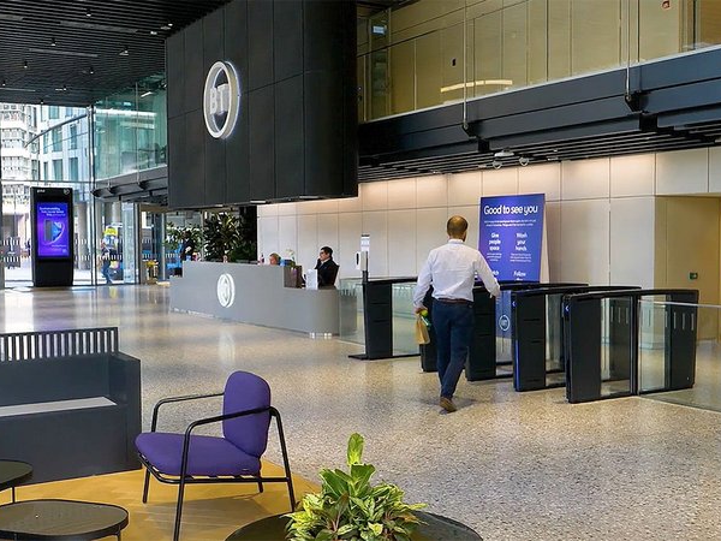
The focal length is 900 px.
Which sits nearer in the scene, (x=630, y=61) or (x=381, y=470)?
(x=381, y=470)

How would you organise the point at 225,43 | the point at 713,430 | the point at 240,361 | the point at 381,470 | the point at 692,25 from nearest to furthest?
the point at 381,470 < the point at 713,430 < the point at 692,25 < the point at 240,361 < the point at 225,43

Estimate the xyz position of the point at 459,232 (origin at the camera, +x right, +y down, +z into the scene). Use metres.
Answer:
(0.83, -0.32, 7.53)

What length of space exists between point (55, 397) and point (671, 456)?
3987 millimetres

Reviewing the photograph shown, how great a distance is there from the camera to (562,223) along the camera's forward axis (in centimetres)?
1342

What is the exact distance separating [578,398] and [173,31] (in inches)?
481

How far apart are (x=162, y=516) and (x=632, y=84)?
7.01 metres

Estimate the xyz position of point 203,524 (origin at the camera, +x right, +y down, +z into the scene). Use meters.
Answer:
(-0.77, 1.26, 4.41)

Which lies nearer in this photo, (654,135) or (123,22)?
(654,135)

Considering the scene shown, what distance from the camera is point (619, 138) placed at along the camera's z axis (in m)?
10.5

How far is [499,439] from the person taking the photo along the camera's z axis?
6.53 m

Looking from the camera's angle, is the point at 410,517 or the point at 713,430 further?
the point at 713,430

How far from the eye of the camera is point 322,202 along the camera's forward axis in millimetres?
19305

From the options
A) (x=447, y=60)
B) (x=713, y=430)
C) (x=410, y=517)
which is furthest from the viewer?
(x=447, y=60)

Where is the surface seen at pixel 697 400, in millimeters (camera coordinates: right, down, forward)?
(2932, 1135, 7821)

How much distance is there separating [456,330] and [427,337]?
2.62 feet

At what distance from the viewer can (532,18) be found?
1138cm

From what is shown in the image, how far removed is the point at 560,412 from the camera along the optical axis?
7.55m

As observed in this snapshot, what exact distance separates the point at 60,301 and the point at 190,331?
7.77m

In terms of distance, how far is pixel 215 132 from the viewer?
15.3 meters

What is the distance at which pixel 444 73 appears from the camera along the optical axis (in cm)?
1267

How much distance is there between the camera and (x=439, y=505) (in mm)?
4853

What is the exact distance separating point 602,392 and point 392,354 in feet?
10.4
